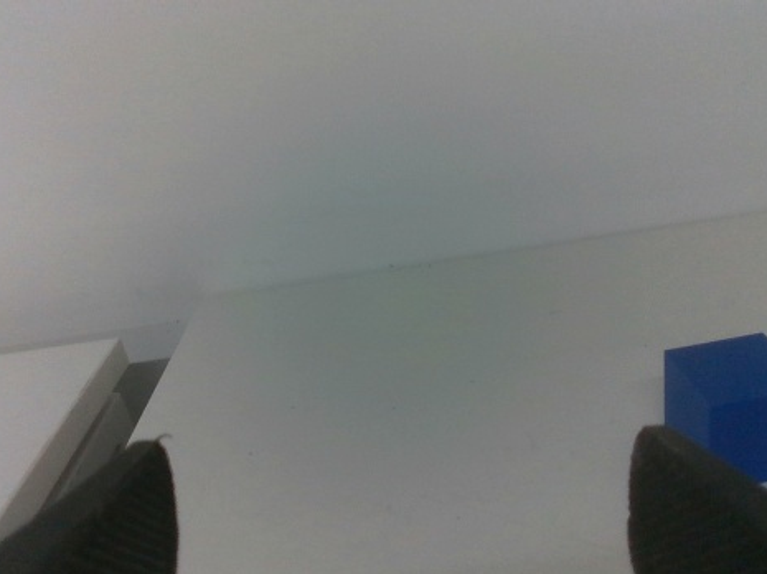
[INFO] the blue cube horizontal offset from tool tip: right 15.8 centimetres
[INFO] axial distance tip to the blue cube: 19.0 centimetres
